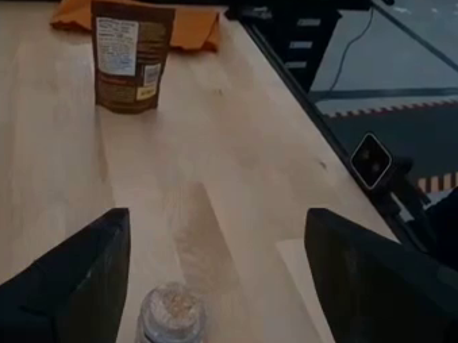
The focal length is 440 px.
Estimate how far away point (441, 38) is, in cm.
274.6
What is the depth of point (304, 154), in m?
0.474
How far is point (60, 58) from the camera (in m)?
0.551
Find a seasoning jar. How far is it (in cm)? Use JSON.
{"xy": [172, 316], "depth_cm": 25.3}
